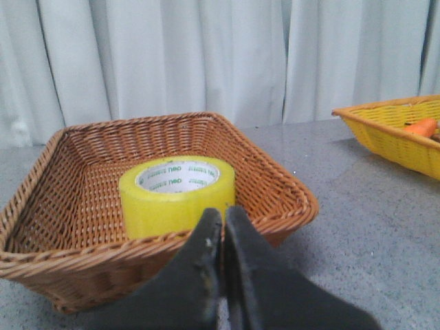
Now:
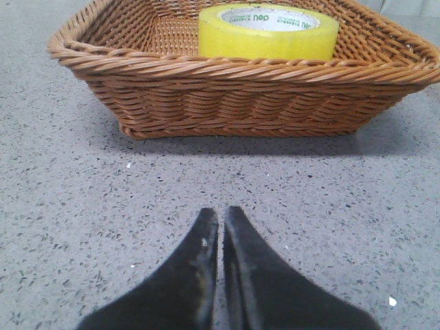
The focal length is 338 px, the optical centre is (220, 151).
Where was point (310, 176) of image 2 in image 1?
hidden
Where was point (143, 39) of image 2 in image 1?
[73, 198]
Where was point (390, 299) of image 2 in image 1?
out of view
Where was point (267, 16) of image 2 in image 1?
[179, 167]
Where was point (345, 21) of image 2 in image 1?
[244, 158]
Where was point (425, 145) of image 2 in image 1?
[321, 262]
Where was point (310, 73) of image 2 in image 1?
hidden
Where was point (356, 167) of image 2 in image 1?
hidden
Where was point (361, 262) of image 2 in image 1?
out of view
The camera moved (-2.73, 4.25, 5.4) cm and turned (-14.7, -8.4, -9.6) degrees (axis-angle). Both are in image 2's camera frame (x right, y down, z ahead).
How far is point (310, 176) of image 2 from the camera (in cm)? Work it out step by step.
Match in image 1: hidden, so can't triangulate
Depth ≈ 21.6 cm
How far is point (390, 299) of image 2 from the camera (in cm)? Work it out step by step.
Match in image 1: out of view, so can't triangulate
Depth ≈ 14.9 cm
